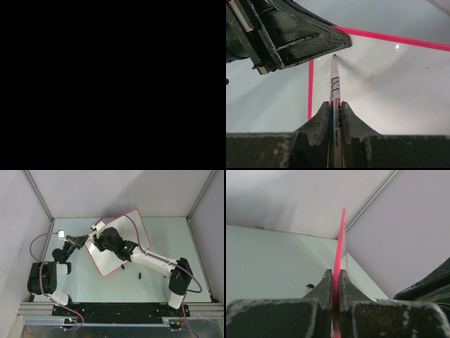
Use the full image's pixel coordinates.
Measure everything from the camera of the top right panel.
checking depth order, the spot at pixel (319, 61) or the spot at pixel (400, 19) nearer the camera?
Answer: The spot at pixel (319, 61).
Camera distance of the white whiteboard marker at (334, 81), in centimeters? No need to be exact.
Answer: ~15 centimetres.
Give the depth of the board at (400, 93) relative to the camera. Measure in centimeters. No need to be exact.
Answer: ~20 centimetres.
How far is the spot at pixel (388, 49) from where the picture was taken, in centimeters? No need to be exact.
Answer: ~17 centimetres.
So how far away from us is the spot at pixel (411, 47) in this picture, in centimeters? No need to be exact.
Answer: ~17 centimetres.
